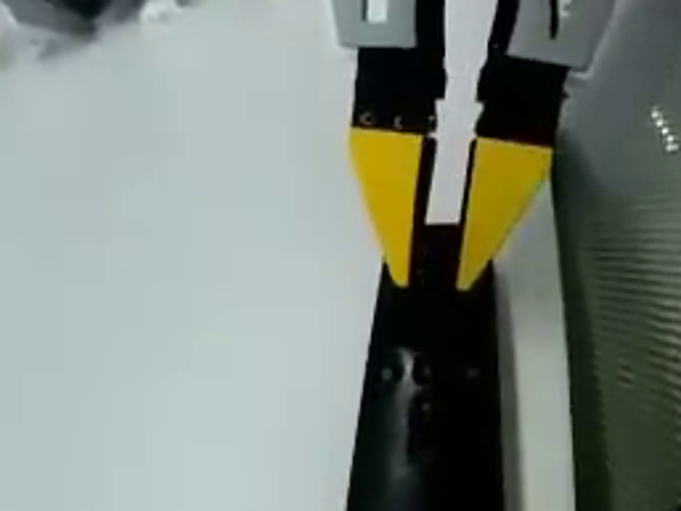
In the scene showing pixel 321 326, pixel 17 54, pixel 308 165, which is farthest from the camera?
pixel 17 54

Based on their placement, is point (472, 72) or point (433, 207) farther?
point (472, 72)

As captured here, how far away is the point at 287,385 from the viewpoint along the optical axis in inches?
6.64

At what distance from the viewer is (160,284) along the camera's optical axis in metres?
0.211

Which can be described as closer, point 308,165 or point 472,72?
point 308,165

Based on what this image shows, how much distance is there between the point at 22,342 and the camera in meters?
0.194

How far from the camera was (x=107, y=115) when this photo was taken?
34.9 cm

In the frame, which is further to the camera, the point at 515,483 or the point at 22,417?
the point at 22,417

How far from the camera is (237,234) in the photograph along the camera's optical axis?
23.0 centimetres

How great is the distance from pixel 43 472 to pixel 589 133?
26.0 cm

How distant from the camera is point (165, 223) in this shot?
0.795 ft

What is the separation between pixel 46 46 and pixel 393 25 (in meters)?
0.563

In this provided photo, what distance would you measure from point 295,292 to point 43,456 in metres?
0.105

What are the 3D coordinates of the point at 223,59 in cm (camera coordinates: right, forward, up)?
(-9.1, 40.0, 14.6)

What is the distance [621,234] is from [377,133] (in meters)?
0.118

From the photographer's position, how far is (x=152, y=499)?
0.142 meters

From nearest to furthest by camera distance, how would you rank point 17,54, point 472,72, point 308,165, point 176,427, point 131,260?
point 176,427
point 131,260
point 308,165
point 472,72
point 17,54

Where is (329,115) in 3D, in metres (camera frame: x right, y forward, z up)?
(-0.007, 0.305, 0.077)

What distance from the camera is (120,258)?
22.7 centimetres

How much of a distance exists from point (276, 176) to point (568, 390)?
165 millimetres

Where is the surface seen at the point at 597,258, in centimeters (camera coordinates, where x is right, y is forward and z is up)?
(10.2, 20.7, -0.1)

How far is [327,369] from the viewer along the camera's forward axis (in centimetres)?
17.2

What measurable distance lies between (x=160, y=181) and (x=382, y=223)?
0.159 meters
